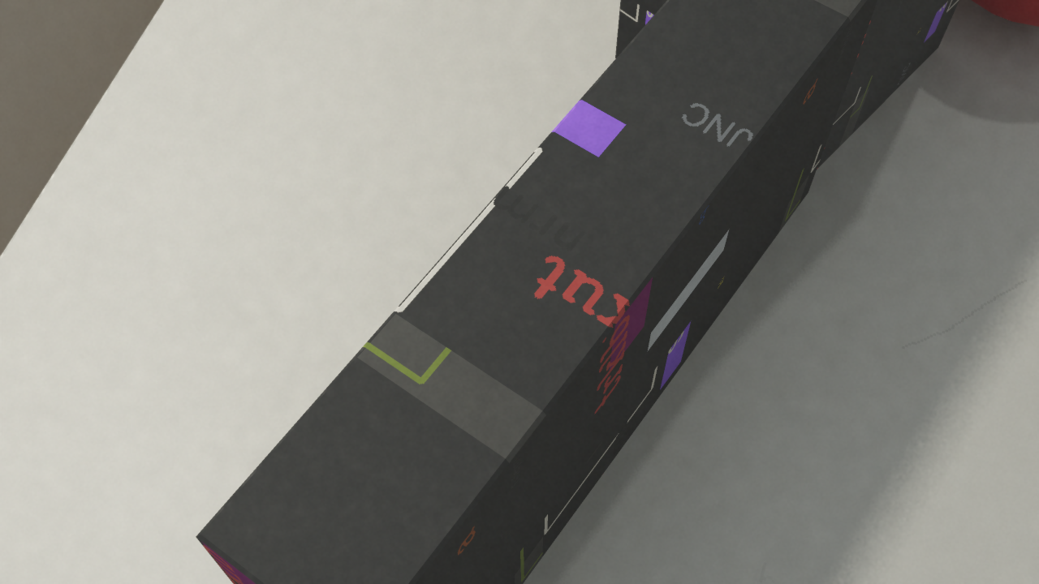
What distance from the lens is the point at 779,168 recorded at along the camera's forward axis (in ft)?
0.941

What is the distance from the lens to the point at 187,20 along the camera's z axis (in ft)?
1.259

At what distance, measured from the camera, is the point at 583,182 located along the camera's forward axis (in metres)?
0.243

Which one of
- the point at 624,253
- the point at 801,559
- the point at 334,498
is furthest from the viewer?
the point at 801,559

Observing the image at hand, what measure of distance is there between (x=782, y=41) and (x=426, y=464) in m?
0.122

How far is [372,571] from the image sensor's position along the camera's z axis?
0.204 m

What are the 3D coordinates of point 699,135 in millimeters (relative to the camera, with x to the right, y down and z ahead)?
(37, -32, 248)

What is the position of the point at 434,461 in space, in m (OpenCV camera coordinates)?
(-0.015, 0.030, 0.213)

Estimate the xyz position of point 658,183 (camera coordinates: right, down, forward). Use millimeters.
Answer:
(28, -22, 242)

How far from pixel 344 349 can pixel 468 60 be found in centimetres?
10.6

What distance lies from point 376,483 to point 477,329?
3.5 cm

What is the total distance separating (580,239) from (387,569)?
0.245ft

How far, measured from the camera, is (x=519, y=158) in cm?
35.6

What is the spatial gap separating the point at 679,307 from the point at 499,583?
0.075 metres

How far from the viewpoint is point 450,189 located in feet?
1.151

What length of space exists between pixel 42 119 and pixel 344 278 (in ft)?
1.444

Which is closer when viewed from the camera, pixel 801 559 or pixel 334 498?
pixel 334 498

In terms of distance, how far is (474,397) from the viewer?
0.219 meters

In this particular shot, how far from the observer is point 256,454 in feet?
1.020

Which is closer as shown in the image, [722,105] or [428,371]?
[428,371]

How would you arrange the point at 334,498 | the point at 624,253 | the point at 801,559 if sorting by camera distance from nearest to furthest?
the point at 334,498 < the point at 624,253 < the point at 801,559

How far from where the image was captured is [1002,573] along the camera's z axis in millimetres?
294

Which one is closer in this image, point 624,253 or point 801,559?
point 624,253
